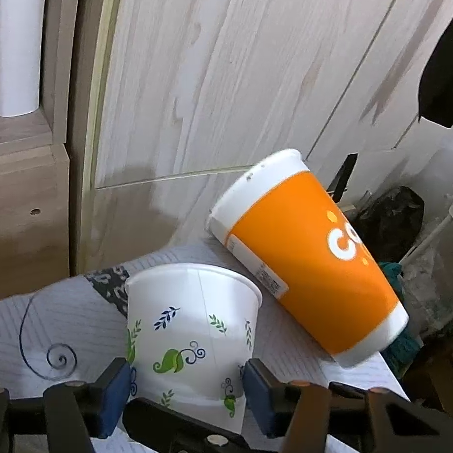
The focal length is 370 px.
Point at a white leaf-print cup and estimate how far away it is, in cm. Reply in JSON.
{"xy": [192, 316], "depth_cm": 15.3}
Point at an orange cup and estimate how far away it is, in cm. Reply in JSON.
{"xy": [276, 218], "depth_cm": 20.6}
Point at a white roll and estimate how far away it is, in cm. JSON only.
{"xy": [19, 5], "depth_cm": 28.4}
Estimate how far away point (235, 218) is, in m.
0.215
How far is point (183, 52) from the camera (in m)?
0.319
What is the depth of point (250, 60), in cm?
36.1
